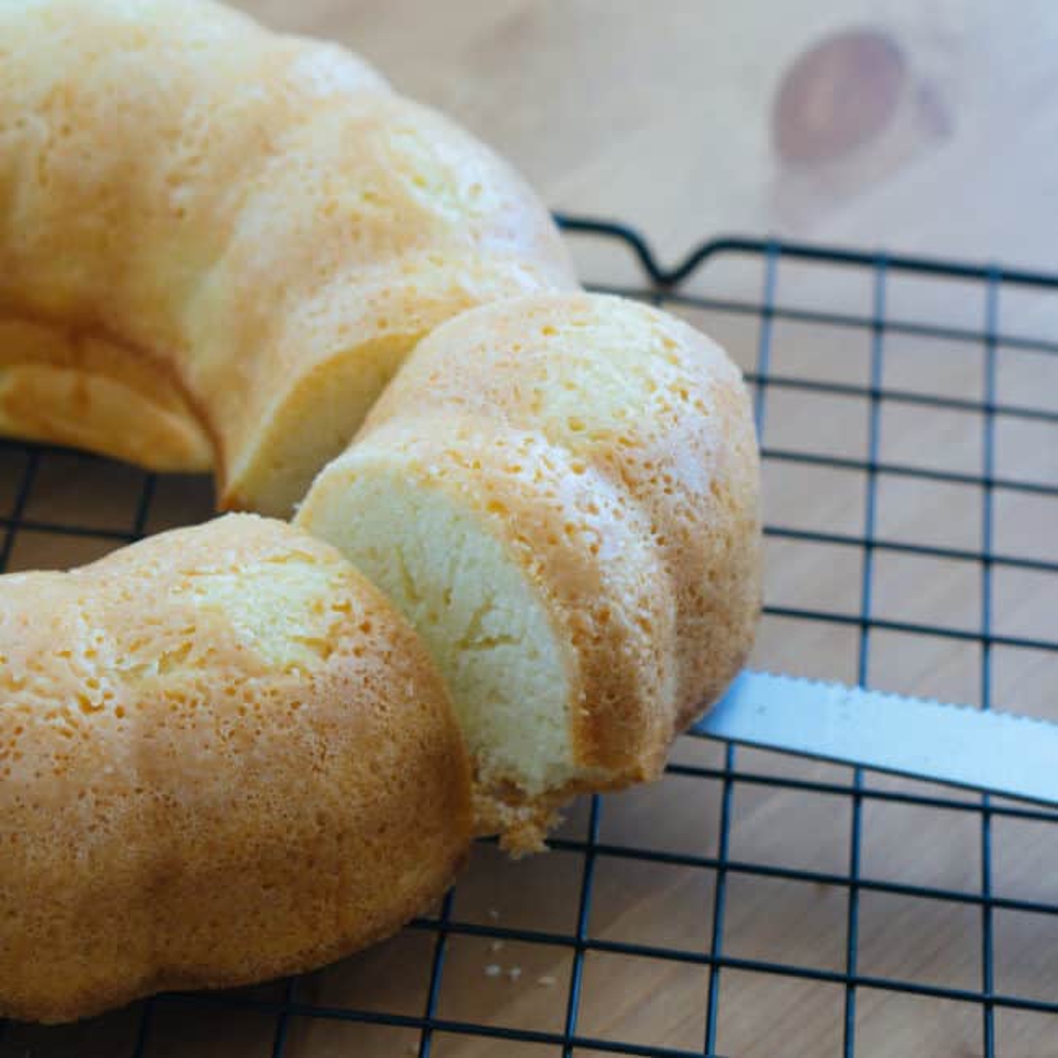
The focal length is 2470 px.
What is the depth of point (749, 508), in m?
0.40
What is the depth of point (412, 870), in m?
0.39
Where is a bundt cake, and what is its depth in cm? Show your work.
Pixel: (562, 534)
Edge pixels: (537, 295), (537, 842)
Apparent size = 842 − 295 = 547 px
Real size ≈ 8.5 cm
Distance from the camera = focal length × real size / apparent size = 2470 × 8.5 / 547 = 38.4 cm
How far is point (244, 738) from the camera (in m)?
0.37
